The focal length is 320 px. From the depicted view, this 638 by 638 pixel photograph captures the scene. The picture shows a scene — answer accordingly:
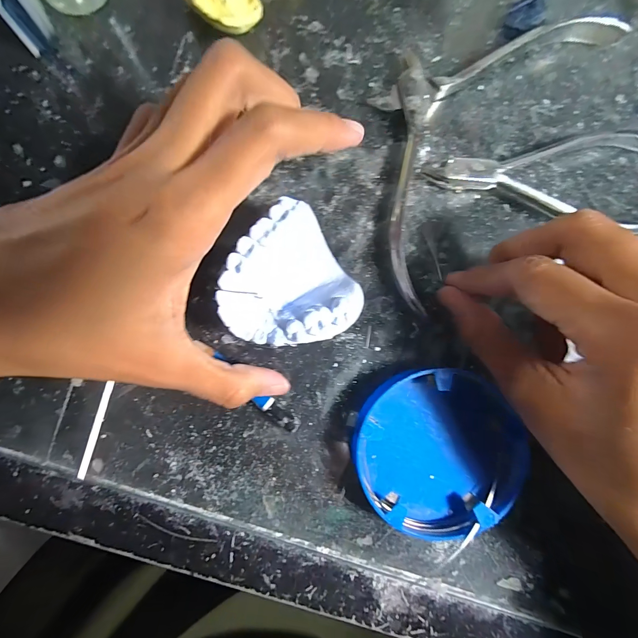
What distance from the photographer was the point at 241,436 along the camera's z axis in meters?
0.159

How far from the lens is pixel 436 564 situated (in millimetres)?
164

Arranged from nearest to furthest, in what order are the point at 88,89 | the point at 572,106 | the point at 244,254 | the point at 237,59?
1. the point at 237,59
2. the point at 244,254
3. the point at 88,89
4. the point at 572,106

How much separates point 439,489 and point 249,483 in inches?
3.83

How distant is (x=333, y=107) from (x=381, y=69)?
0.030 meters

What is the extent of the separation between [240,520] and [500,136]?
0.779 ft

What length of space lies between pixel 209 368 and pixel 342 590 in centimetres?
14.1

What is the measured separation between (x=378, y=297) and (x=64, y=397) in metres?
0.167

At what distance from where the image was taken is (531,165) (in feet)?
0.562

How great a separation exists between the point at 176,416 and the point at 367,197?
148mm

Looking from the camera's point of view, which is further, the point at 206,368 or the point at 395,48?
the point at 395,48

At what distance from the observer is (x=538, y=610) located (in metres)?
0.165

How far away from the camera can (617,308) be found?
0.100 m

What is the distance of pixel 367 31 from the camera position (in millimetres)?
168

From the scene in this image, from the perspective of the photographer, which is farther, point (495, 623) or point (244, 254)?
point (495, 623)

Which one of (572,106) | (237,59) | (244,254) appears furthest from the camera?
(572,106)

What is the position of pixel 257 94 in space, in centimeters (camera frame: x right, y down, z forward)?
(-2.2, -7.8, 11.4)

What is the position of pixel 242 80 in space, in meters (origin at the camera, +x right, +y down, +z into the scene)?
(-0.026, -0.078, 0.107)

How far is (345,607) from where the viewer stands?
6.28 inches

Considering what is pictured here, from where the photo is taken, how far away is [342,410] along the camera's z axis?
0.161 meters

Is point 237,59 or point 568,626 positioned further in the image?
point 568,626

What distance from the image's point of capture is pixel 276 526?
0.519 feet

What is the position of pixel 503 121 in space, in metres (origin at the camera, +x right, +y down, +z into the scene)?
(0.092, -0.099, 0.171)
